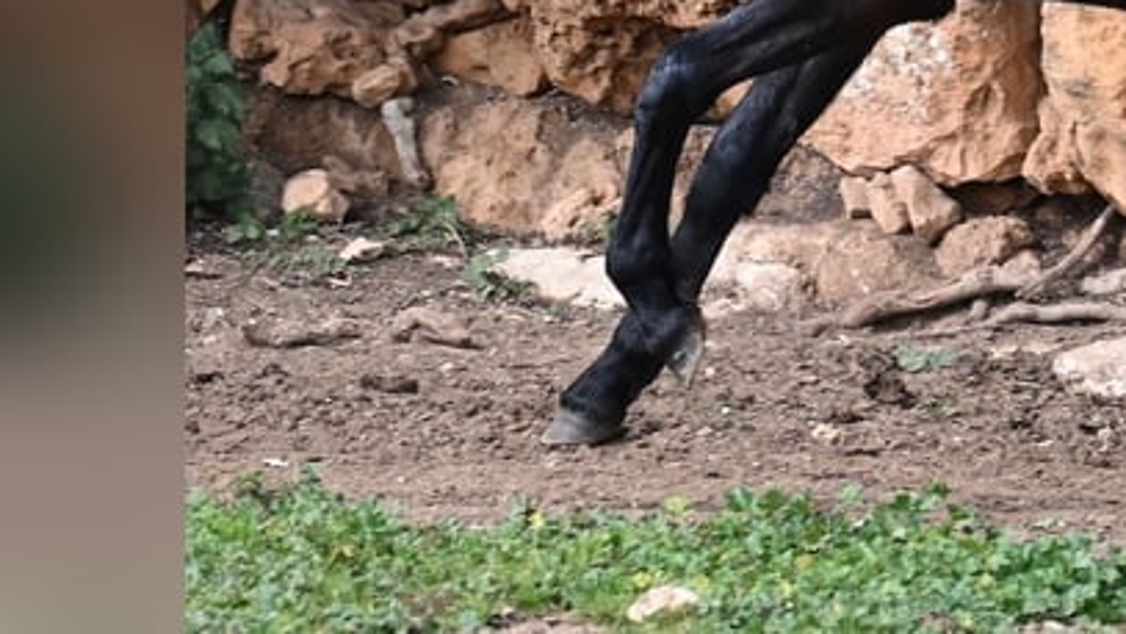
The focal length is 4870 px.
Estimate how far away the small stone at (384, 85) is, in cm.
1768.7
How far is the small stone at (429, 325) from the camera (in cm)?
1463.3
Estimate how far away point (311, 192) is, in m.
17.094
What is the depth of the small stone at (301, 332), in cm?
1442.2
